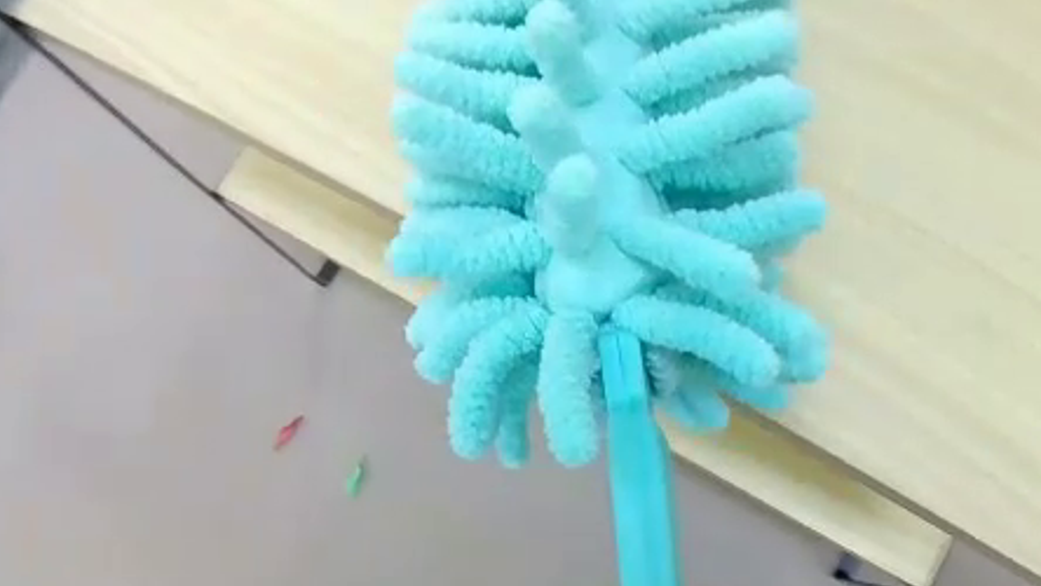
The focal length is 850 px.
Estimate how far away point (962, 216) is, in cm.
18.9
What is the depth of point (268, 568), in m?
0.512
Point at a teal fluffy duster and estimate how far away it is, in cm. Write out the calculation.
Location: (599, 108)
Edges: (404, 147), (796, 140)
Size in pixels = sqrt((796 - 404)^2 + (147 - 140)^2) = 392 px
Physical size: about 7.0 cm
Depth = focal length * physical size / size in pixels = 850 * 7.0 / 392 = 15.2 cm
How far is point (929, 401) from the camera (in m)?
0.182
